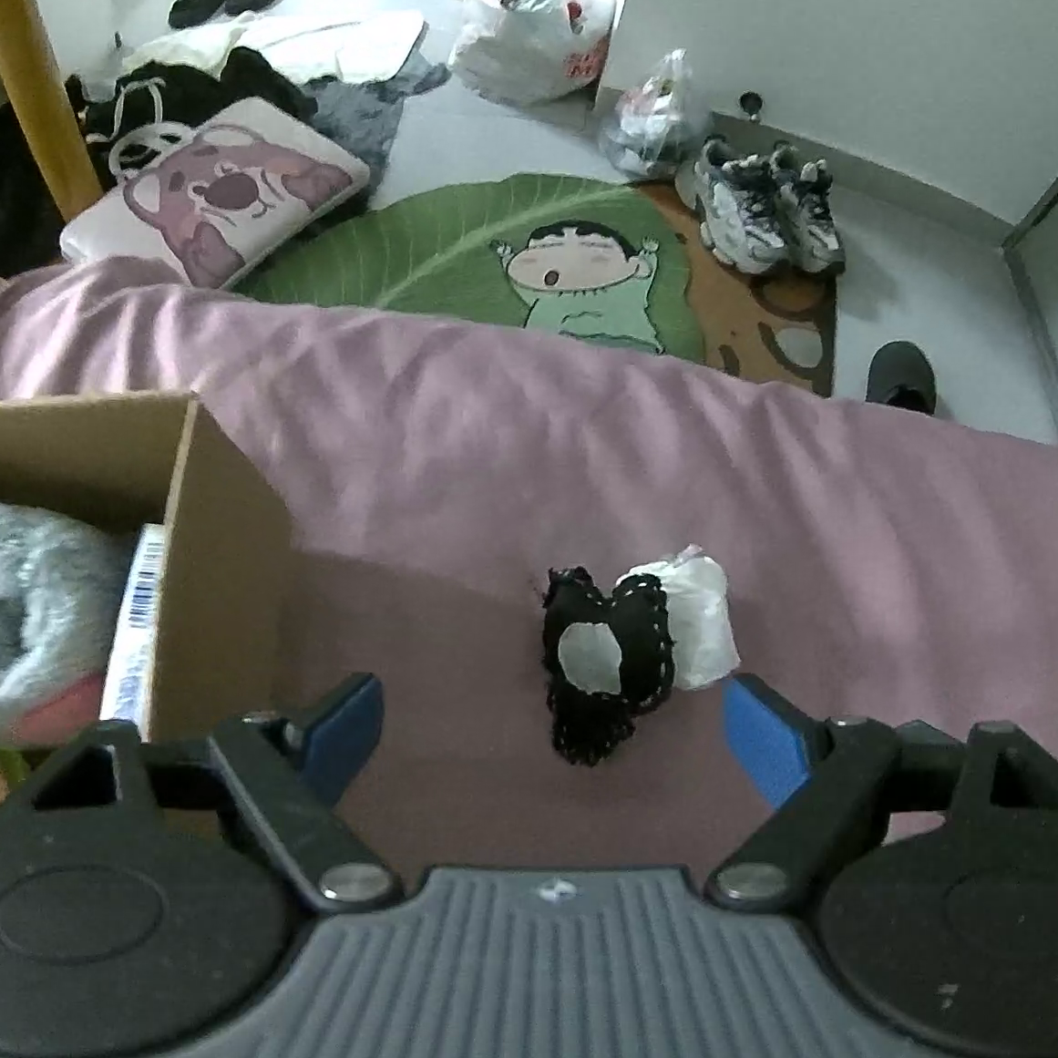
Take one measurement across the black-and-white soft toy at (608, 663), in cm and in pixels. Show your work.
True size ≈ 5.3 cm
Opposite edges: (608, 594), (608, 754)
Size in the image = 754 − 594 = 160 px
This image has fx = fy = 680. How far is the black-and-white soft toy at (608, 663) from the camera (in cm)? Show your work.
Distance = focal length × true size ÷ size in the image = 680 × 5.3 ÷ 160 = 22.5 cm
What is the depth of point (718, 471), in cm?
26.5
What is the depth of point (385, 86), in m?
0.96
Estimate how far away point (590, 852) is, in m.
0.21
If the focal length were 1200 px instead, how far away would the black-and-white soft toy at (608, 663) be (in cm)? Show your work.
Distance = focal length × true size ÷ size in the image = 1200 × 5.3 ÷ 160 = 39.8 cm
